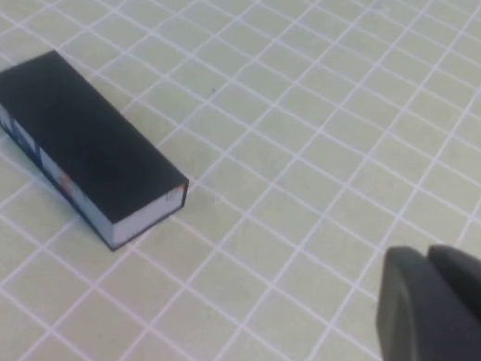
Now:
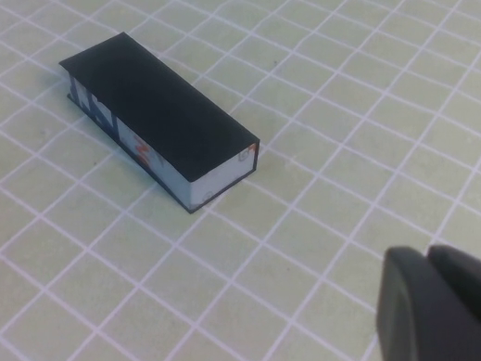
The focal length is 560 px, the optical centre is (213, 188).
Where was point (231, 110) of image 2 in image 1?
[162, 141]
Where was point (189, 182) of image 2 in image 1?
[112, 223]
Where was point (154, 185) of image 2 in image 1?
[76, 218]
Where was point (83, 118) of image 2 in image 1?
[4, 138]
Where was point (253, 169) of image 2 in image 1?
[181, 205]
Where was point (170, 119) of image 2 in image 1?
[97, 150]
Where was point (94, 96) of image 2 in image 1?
[15, 121]
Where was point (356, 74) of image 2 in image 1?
[292, 108]
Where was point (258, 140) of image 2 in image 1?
[187, 180]
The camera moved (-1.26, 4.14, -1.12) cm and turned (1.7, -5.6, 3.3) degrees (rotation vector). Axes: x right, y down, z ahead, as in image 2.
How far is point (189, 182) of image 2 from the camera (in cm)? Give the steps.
In image 1: (112, 223)
Lens distortion: small
Corrected for the turn = (112, 223) rotated by (-1.7, 5.6, -3.3) degrees = (170, 243)
Parallax in y = 243 - 182 = 61 px
Pixels from centre = 243 - 188 = 55 px
Depth = (focal length * move down - pixels from centre * move ahead) / parallax = (560 * 4.14 - 55 * (-1.12)) / 61 = (2318.4 - (-61.6)) / 61 = 2380 / 61 = 39.0 cm
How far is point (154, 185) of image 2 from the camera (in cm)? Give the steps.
In image 1: (76, 218)
Lens distortion: small
Corrected for the turn = (76, 218) rotated by (-1.7, 5.6, -3.3) degrees = (135, 240)
Parallax in y = 240 - 185 = 55 px
Pixels from centre = 240 - 188 = 52 px
Depth = (focal length * move down - pixels from centre * move ahead) / parallax = (560 * 4.14 - 52 * (-1.12)) / 55 = (2318.4 - (-58.24)) / 55 = 2376.64 / 55 = 43.2 cm
